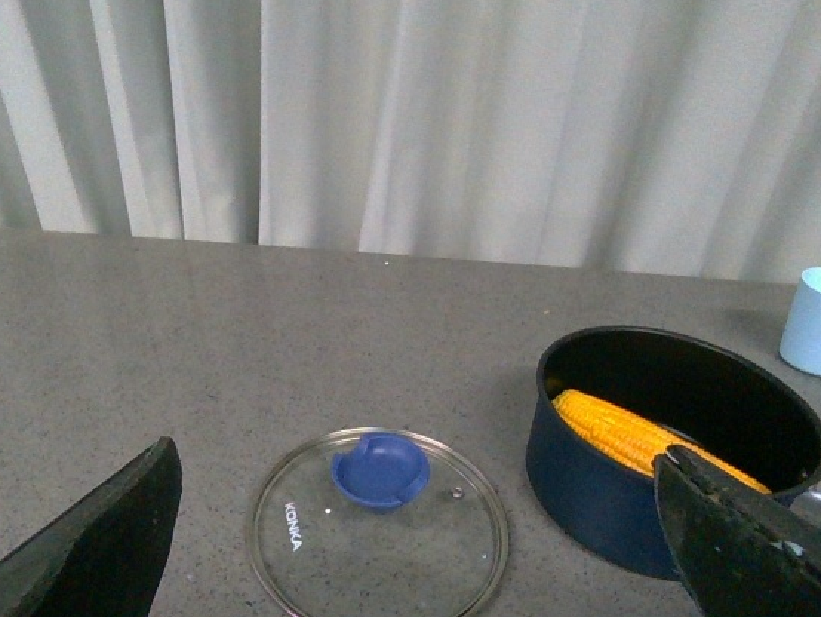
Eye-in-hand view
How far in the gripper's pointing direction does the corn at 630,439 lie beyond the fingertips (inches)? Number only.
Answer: 8
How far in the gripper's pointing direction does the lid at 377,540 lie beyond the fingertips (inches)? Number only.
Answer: 7
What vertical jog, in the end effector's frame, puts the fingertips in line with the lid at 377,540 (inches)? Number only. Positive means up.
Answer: -9
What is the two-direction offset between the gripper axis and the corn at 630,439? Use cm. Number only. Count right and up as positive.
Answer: 17, -17
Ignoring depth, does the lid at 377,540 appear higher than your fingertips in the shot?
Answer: no
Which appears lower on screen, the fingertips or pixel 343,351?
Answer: the fingertips
